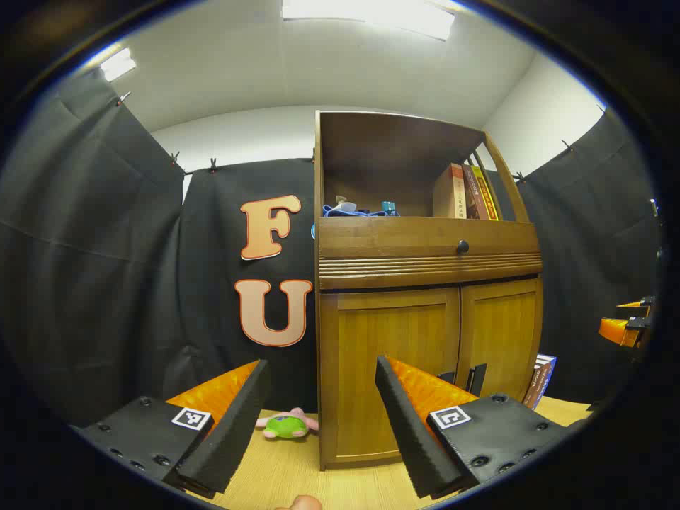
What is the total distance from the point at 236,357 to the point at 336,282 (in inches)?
29.37

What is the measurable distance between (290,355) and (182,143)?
220.1 centimetres

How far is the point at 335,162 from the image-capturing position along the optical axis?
82.0cm

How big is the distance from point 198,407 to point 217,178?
123.9 centimetres

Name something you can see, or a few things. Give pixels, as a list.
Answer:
- wooden floor (293,474)

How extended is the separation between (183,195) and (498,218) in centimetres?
135.0

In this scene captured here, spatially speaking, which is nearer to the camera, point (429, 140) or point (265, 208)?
point (429, 140)

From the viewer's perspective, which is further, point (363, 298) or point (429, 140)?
point (429, 140)

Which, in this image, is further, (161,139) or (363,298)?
(161,139)

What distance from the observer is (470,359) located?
0.368 meters

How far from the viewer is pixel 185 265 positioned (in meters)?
0.821

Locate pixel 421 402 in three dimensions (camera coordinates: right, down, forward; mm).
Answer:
(42, 82, 84)

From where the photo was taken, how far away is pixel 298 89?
61.89 inches

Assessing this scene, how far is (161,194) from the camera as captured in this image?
740 millimetres

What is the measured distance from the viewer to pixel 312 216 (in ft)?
3.215

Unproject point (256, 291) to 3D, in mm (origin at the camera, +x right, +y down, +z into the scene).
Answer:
(-342, 171, 871)

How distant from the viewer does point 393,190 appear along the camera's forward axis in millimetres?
860

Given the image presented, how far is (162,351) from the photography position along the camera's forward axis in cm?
58.2
